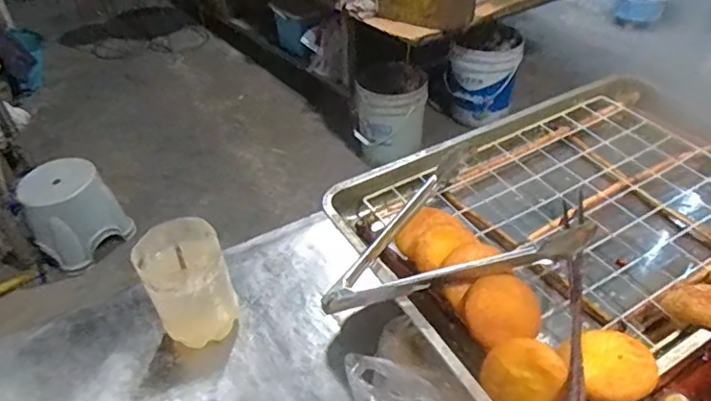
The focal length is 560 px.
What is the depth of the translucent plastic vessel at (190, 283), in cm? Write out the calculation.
Opposite edges: (162, 222), (221, 340)
Physical size ≈ 16.3 cm
Apparent size = √((221 − 162)² + (340 − 222)²) = 132 px
Depth = focal length × physical size / apparent size = 560 × 16.3 / 132 = 69.2 cm
